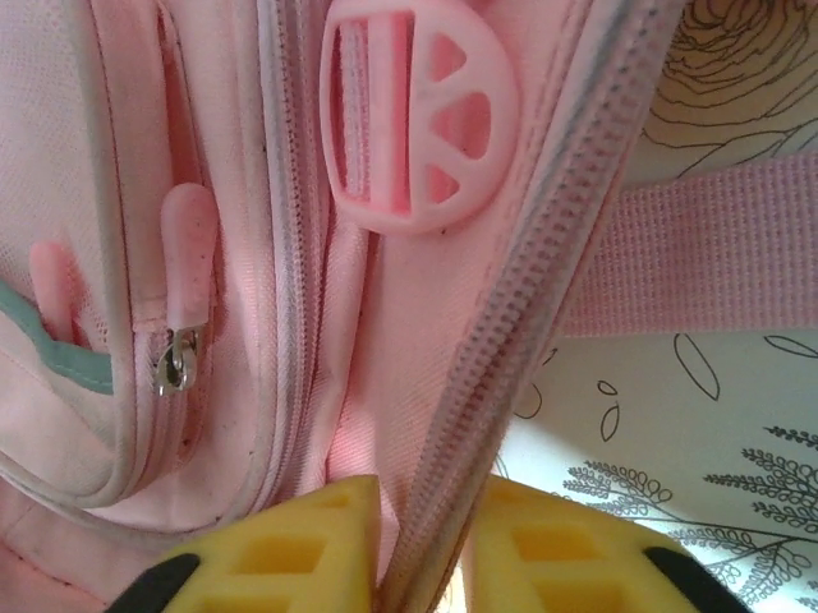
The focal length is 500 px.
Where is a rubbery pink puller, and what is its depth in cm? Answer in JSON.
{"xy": [189, 249], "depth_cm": 10.2}
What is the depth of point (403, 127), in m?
0.070
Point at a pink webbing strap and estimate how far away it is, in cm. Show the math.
Location: (716, 256)
Opposite edges: (688, 181), (694, 330)
Apparent size = √((694 - 688)² + (330 - 181)²) = 149 px
Physical size ≈ 2.5 cm
Depth = focal length × physical size / apparent size = 500 × 2.5 / 149 = 8.4 cm
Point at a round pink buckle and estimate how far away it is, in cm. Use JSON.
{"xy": [416, 121], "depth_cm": 6.8}
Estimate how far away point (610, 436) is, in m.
0.096
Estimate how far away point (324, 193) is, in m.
0.089
